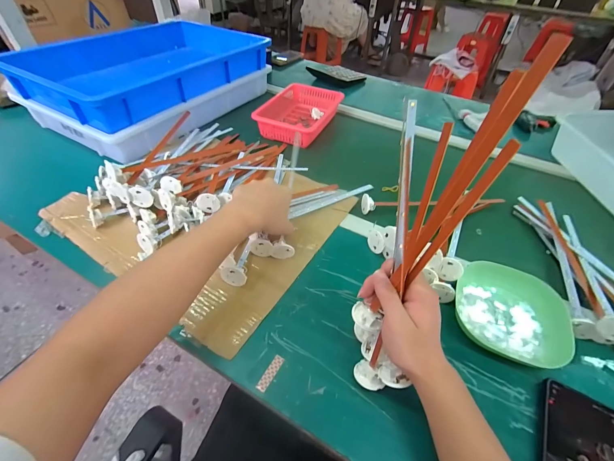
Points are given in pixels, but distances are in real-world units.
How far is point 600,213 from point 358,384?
70.5 centimetres

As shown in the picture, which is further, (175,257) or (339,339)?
(339,339)

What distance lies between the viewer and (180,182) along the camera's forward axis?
1.664 ft

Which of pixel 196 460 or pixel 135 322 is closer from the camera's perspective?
pixel 135 322

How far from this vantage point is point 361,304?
1.120 feet

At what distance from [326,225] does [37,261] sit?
5.395 ft

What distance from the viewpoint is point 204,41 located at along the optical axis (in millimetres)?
969

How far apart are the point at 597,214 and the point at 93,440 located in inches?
61.22

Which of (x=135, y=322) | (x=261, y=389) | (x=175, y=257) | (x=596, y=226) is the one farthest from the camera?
(x=596, y=226)

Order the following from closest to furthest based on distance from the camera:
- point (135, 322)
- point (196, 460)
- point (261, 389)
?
point (135, 322)
point (261, 389)
point (196, 460)

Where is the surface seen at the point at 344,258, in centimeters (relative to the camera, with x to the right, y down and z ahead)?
(6.2, 4.6, 47.6)

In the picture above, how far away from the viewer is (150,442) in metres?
0.437

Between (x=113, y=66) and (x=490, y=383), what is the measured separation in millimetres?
1140

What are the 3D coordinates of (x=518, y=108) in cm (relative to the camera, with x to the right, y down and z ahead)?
(12.7, -7.3, 17.2)

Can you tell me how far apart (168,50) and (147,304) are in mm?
1016

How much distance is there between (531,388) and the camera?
34.8 cm

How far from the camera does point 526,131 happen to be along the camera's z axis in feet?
2.788

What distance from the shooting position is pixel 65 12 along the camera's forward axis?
954 mm

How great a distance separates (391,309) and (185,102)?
659 millimetres

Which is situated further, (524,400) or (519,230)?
(519,230)

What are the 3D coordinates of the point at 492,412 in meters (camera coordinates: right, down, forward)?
(0.219, 0.215, 0.337)

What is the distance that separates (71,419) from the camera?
0.225 m

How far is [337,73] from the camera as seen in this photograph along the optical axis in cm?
102.4
